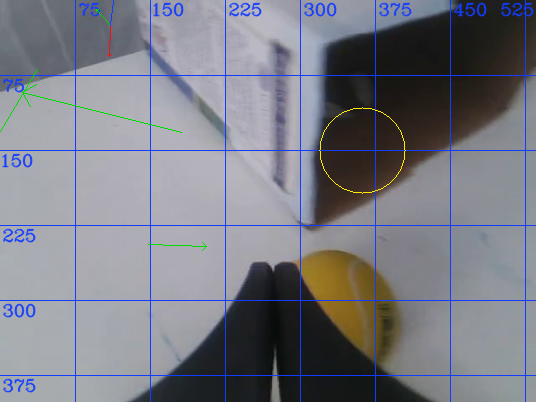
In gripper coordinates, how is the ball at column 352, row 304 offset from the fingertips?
Right by 3.6 cm; down by 4.1 cm; forward by 5.0 cm.
